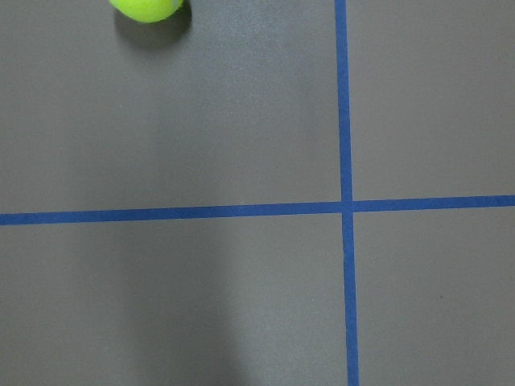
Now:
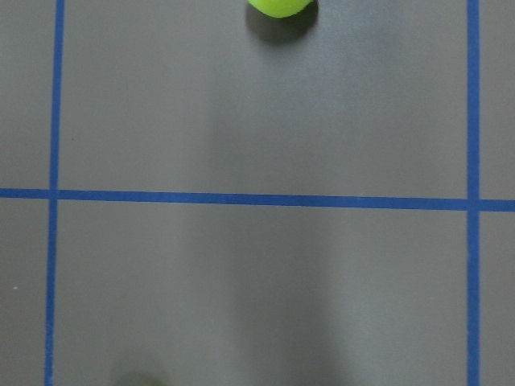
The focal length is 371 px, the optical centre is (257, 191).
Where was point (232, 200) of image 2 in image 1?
[111, 215]
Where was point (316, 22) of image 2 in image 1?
[190, 28]
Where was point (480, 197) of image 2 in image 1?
[353, 199]
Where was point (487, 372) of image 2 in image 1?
[367, 364]
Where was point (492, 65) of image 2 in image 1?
[359, 72]
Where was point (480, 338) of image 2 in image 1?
[359, 333]
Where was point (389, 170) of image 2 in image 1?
[269, 176]
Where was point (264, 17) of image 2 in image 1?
[132, 22]
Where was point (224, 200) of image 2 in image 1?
[103, 216]
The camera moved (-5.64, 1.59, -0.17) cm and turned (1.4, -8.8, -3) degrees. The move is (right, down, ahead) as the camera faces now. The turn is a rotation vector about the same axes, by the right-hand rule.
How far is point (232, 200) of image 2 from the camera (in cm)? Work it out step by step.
Match in image 1: (111, 215)
Lens distortion: small
Without the rotation = (111, 215) rotated by (-1.4, 8.8, 3) degrees = (172, 217)
Disparity in x = 172 - 232 = -60 px
Pixels from centre = 172 - 257 = -85 px
Depth = (focal length · move right - pixels from centre · move ahead) / disparity = (371 · (-5.64) - (-85) · (-0.17)) / (-60) = (-2092.44 - 14.45) / (-60) = -2106.89 / (-60) = 35.1 cm
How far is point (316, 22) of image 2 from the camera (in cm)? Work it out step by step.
Match in image 1: (190, 28)
Lens distortion: small
Without the rotation = (190, 28) rotated by (-1.4, 8.8, 3) degrees = (256, 39)
Disparity in x = 256 - 316 = -60 px
Pixels from centre = 256 - 257 = -1 px
Depth = (focal length · move right - pixels from centre · move ahead) / disparity = (371 · (-5.64) - (-1) · (-0.17)) / (-60) = (-2092.44 - 0.17) / (-60) = -2092.61 / (-60) = 34.9 cm
